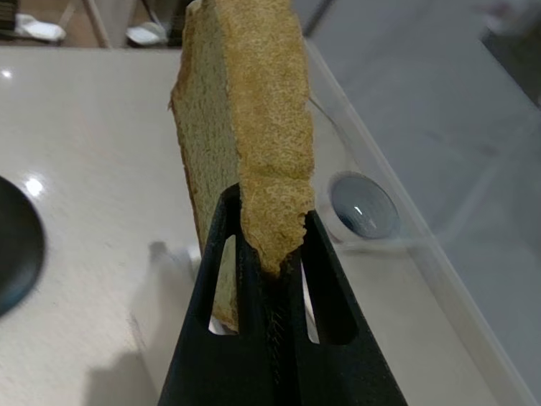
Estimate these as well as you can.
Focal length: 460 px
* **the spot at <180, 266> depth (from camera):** 38.6 cm
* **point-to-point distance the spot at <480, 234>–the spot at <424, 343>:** 17.8 cm
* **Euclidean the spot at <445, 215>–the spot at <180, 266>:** 50.2 cm
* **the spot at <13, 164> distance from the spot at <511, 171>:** 64.8 cm
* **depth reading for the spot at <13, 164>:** 53.6 cm
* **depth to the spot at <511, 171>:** 66.2 cm
